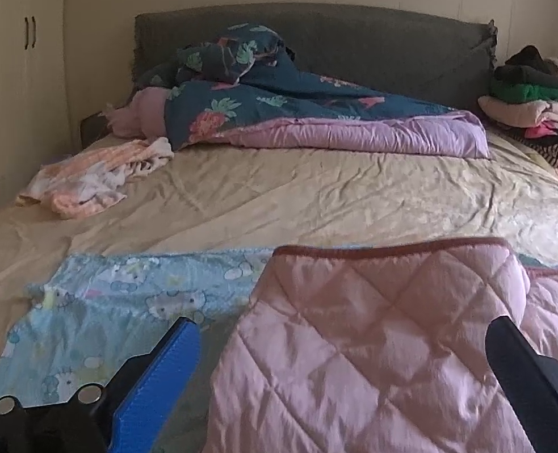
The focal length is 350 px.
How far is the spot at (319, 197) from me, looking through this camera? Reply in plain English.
The depth of the spot at (319, 197) is 32.9 in.
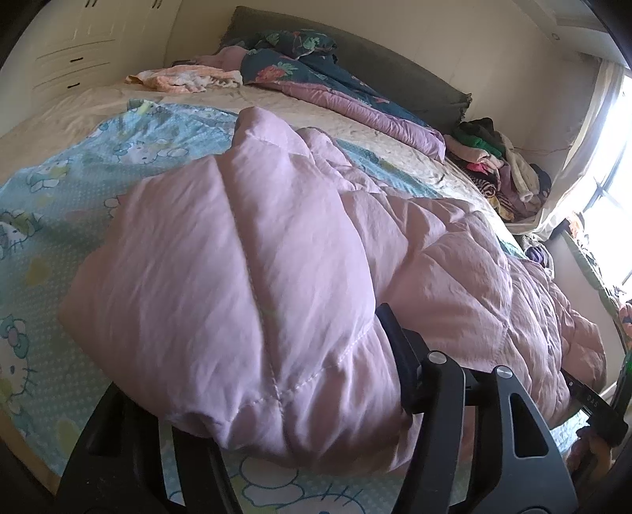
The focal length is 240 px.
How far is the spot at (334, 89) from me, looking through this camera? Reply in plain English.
The depth of the spot at (334, 89) is 40.2 in.
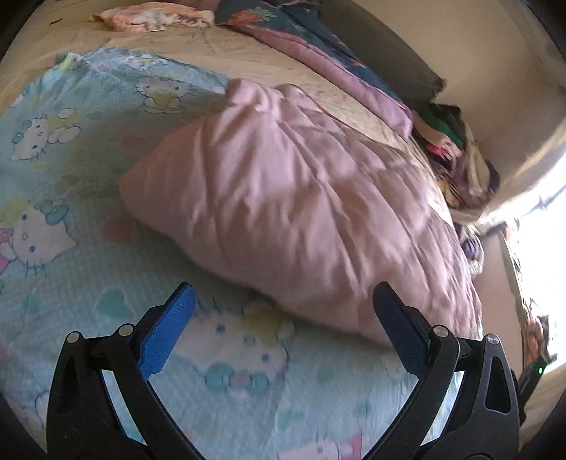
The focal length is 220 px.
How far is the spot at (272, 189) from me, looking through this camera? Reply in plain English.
The depth of the spot at (272, 189) is 4.6 in.
